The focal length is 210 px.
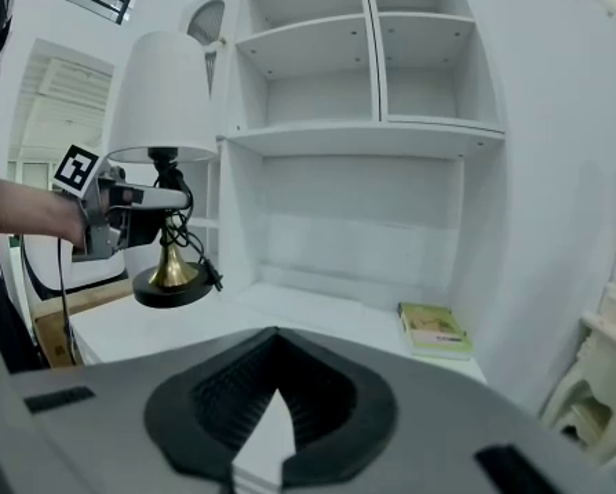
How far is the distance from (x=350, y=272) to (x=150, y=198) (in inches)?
24.93

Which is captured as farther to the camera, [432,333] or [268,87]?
[268,87]

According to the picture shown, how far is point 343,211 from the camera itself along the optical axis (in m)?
0.695

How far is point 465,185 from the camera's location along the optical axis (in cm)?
55.3

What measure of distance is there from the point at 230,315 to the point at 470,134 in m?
0.748

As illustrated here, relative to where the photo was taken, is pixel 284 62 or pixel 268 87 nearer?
pixel 284 62

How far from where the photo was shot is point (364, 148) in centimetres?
56.4

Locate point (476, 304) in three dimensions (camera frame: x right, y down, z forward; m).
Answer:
(0.436, 0.154, 0.466)

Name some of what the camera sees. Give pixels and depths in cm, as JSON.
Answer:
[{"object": "lamp", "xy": [164, 97], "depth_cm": 18.0}]

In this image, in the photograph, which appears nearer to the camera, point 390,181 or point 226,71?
point 226,71

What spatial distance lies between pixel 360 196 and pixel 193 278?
21.95 inches

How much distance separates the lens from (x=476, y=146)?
41.7 centimetres

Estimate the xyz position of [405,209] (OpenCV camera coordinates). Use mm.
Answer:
(315, -117, 637)

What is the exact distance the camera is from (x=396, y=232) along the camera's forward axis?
660 mm

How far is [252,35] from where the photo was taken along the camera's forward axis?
0.422 metres

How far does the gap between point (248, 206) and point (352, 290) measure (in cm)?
45.6

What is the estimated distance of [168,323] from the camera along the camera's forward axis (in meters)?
0.478

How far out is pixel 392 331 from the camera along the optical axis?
55.5 centimetres
